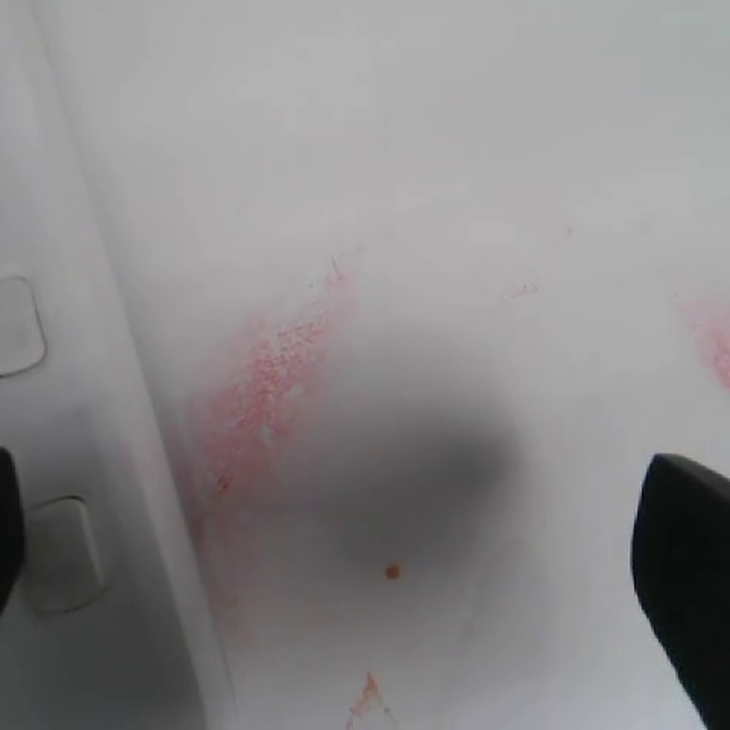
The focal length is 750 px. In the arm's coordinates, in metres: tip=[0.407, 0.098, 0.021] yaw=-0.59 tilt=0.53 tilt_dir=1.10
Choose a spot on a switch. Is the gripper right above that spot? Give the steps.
Switch: at (64, 551)
Where the gripper would land: (333, 525)
Gap right in the image ~ -0.043 m
Gap up in the image ~ -0.002 m
Image right, in the arm's axes = (cos(yaw), sin(yaw)) = (cos(-0.59), sin(-0.59)) = (0.831, -0.556)
Image up, in the arm's axes = (-sin(yaw), cos(yaw)) = (0.556, 0.831)
Move = gap right * image right + gap up * image up = -0.043 * (0.831, -0.556) + (-0.002) * (0.556, 0.831) = (-0.037, 0.022) m
Goal = tip + move = (0.407, 0.098) + (-0.037, 0.022) = (0.370, 0.120) m
Distance to move = sqrt((-0.037)**2 + 0.022**2) = 0.043 m
Lined up (within 0.02 m)? 0.043 >= 0.02, so no
